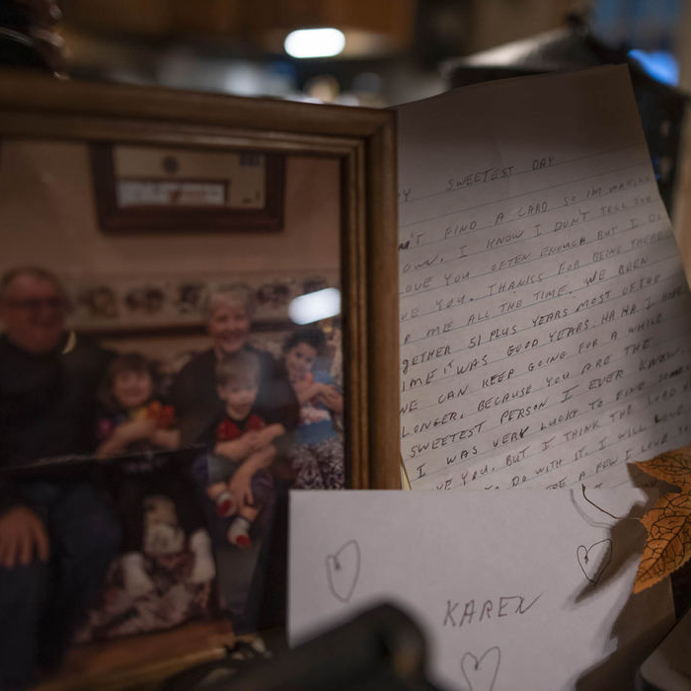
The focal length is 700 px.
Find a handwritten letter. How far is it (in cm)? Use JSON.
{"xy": [539, 290], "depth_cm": 27.6}
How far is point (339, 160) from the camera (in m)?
0.239
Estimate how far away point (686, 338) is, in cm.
30.7
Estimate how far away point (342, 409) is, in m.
0.251
